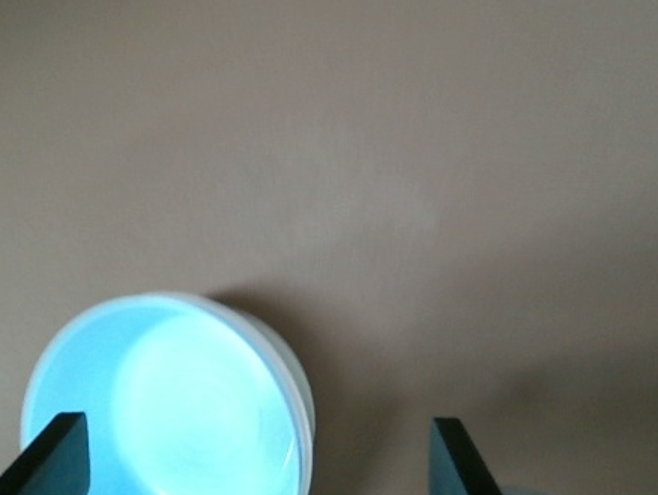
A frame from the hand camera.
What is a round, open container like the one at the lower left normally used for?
Holding food or small items
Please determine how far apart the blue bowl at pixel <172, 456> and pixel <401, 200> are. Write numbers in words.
Sixteen centimetres
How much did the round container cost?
Can't tell from the photo
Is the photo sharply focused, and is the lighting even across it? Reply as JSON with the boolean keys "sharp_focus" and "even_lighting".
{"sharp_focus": false, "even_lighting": false}
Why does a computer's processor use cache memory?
Cache keeps frequently used data close to the processor so it can be reached faster than from main memory.
